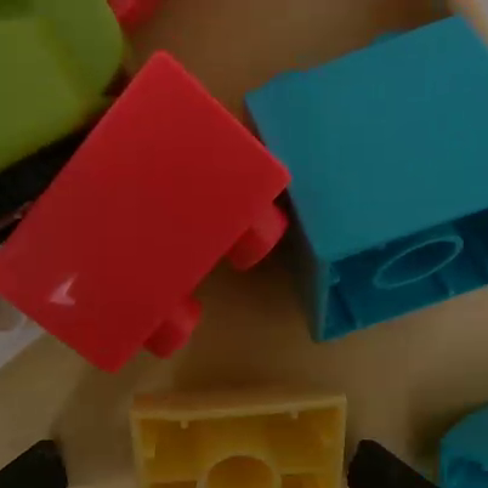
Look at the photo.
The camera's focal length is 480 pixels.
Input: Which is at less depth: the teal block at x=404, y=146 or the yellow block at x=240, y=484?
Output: the teal block
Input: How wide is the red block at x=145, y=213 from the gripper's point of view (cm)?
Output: 1.9 centimeters
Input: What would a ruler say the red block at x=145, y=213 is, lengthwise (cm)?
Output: 3.2 centimeters
